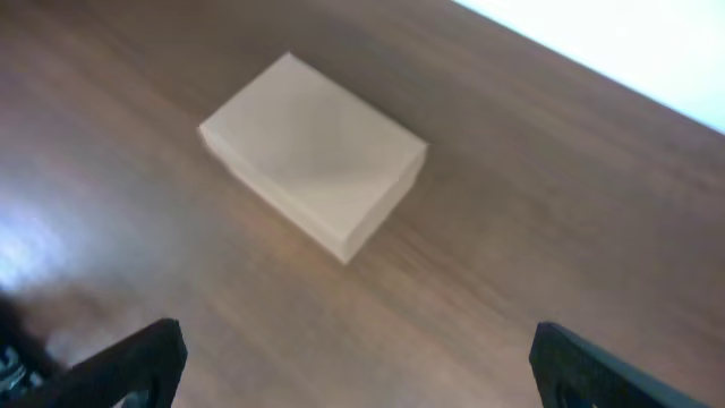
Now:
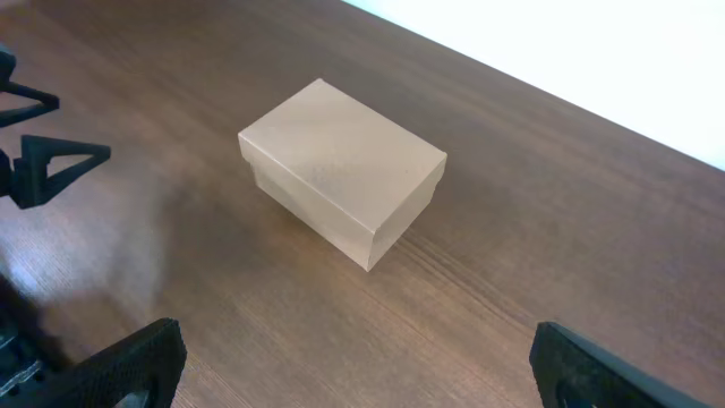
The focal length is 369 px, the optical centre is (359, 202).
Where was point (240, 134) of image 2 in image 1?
[203, 126]
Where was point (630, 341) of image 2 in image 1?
[609, 332]
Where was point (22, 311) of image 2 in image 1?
[2, 313]
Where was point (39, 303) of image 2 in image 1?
[18, 303]
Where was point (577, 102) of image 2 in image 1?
[582, 62]
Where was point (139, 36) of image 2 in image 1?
out of view
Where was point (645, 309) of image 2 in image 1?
[628, 299]
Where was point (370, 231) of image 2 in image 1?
[341, 237]
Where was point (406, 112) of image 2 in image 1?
[391, 80]
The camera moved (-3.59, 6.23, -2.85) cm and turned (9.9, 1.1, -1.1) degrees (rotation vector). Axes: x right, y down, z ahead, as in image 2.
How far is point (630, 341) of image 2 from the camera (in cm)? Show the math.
Same point in image 1: (609, 332)
Lens distortion: small
Without the rotation = (609, 332) rotated by (-9.9, -1.1, 1.1) degrees = (615, 412)
Disparity in y = 412 − 341 = 71 px
Pixels from centre = 412 − 202 = 210 px
Depth = (focal length × move down − pixels from centre × move ahead) / disparity = (369 × 6.23 − 210 × (-2.85)) / 71 = (2298.87 − (-598.5)) / 71 = 2897.37 / 71 = 40.8 cm
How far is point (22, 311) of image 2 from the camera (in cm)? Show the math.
Same point in image 1: (2, 313)
Lens distortion: small
Without the rotation = (2, 313) rotated by (-9.9, -1.1, 1.1) degrees = (-41, 382)
Disparity in y = 382 − 311 = 71 px
Pixels from centre = 382 − 202 = 180 px
Depth = (focal length × move down − pixels from centre × move ahead) / disparity = (369 × 6.23 − 180 × (-2.85)) / 71 = (2298.87 − (-513)) / 71 = 2811.87 / 71 = 39.6 cm
